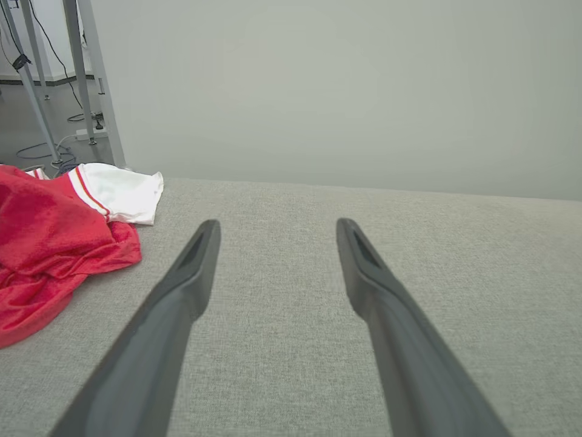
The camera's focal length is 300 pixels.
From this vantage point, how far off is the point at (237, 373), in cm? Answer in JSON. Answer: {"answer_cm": 21.1}
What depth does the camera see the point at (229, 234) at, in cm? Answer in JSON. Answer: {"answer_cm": 33.4}
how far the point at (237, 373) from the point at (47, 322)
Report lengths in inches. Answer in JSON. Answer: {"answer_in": 6.3}
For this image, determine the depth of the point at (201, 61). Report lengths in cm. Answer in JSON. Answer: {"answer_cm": 57.4}
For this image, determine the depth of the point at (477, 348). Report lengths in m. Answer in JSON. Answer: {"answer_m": 0.246}
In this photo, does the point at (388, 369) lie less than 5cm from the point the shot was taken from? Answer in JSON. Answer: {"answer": false}
